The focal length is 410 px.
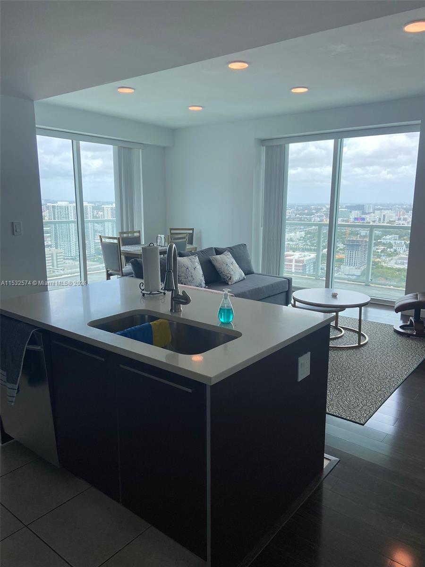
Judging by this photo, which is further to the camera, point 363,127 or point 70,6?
point 363,127

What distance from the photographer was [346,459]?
233 centimetres

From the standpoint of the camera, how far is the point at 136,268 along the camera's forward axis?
167 inches

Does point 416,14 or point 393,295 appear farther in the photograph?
point 393,295

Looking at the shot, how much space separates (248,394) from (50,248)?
5.28 meters

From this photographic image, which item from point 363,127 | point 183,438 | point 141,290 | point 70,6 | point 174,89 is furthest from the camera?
point 363,127

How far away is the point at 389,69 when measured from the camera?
3.91 metres

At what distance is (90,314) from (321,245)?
4.84 m

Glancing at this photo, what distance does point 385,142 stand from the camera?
5.53 m

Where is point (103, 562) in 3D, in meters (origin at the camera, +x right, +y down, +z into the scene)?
(-0.44, 1.13, 1.66)

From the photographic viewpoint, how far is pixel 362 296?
4.41 metres

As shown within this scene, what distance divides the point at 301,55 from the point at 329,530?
11.5ft

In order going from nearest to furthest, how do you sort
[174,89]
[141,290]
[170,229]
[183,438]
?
[183,438], [141,290], [174,89], [170,229]

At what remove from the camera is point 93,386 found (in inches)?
74.0

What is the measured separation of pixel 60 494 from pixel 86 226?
498 centimetres

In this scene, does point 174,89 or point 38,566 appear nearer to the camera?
point 38,566

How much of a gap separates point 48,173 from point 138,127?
1.71m

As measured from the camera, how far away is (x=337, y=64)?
3.76 m

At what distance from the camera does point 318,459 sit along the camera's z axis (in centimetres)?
217

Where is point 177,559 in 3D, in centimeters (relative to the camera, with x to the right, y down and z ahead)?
(-14, 113, 168)

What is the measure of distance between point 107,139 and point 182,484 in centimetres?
596

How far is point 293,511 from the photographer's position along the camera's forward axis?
1.93 metres

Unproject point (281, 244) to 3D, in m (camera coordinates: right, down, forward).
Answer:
(1.12, -0.64, 6.70)
